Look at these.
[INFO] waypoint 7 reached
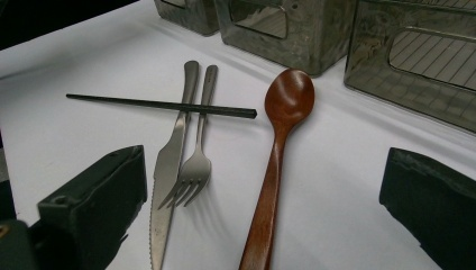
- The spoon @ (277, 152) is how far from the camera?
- 6.6 inches
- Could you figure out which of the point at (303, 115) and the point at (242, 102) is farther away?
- The point at (242, 102)
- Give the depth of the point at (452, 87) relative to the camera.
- 6.3 inches
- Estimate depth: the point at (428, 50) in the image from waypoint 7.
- 9.4 inches
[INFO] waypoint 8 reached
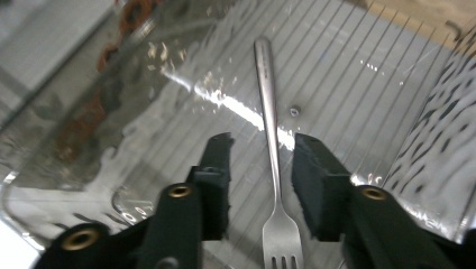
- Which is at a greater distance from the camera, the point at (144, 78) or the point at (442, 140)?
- The point at (144, 78)
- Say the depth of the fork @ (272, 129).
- 6.8 inches
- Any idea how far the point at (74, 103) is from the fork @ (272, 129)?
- 6.1 inches
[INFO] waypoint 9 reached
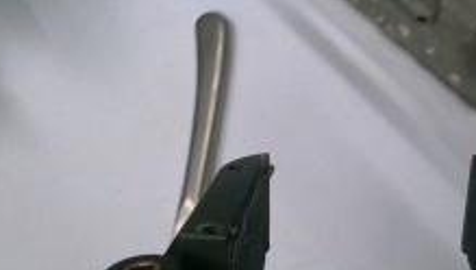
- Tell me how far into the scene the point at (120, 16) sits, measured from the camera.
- 11.0 inches
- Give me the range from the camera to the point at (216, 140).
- 8.7 inches
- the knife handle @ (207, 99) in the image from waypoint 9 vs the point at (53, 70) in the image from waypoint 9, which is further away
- The point at (53, 70) in the image from waypoint 9
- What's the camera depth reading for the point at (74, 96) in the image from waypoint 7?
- 11.3 inches
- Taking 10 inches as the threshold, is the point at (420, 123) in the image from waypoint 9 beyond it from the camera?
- Nope
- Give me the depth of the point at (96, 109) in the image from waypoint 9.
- 10.0 inches
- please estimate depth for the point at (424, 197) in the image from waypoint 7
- 2.8 inches
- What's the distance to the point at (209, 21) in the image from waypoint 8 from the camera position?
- 7.9 inches
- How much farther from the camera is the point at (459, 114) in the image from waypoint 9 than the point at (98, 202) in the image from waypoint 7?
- 5.2 inches
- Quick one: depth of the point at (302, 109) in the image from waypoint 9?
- 8.6 inches
